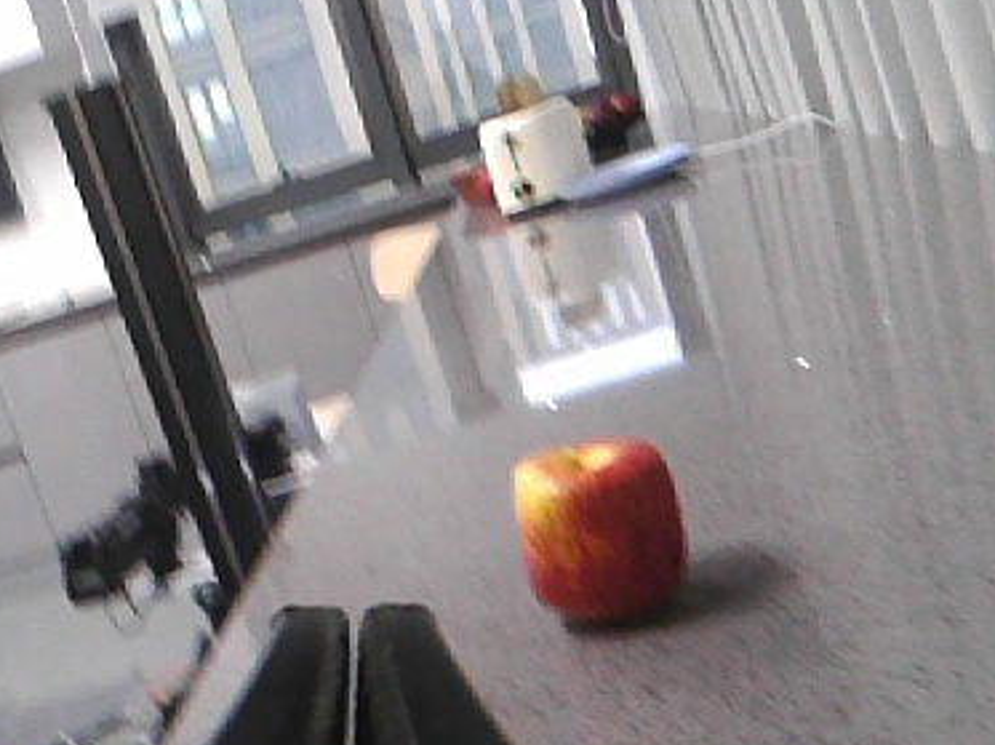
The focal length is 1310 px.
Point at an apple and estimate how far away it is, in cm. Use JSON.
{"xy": [598, 506], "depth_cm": 50.3}
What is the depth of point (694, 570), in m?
0.55
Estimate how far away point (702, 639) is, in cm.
48.7
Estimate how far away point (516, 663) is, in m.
0.52
